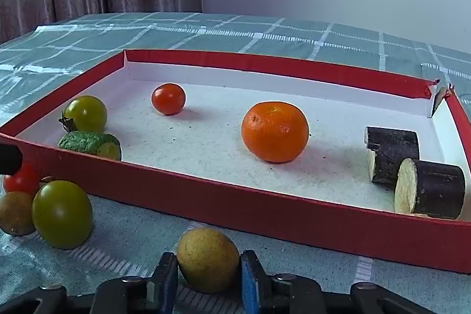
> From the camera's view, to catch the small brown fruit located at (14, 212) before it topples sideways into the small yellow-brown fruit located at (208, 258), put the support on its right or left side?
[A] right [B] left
A
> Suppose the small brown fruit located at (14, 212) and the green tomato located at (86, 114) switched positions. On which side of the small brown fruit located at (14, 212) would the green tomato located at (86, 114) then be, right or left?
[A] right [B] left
B
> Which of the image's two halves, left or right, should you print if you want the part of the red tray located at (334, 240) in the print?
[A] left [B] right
B
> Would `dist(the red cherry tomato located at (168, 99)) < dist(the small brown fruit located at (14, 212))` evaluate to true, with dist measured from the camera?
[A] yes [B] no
B
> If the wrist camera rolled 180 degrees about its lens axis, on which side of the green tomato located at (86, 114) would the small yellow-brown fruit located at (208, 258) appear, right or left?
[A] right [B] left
B
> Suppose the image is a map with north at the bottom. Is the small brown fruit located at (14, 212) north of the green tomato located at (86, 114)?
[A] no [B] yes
B
